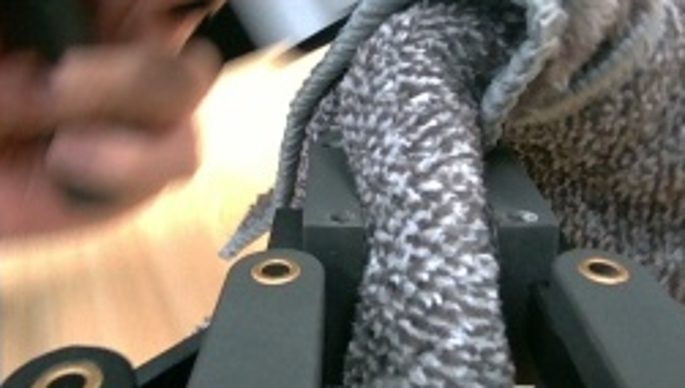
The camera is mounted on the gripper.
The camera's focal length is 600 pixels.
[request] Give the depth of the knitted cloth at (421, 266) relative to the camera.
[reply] 7.2 cm
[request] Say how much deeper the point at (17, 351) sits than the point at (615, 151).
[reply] 19.5 cm
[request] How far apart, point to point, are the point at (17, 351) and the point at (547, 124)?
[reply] 28.7 cm
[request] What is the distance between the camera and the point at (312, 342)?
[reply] 6.1 cm
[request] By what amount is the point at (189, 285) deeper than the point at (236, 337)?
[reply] 23.8 cm
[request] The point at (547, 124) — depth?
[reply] 9.4 cm
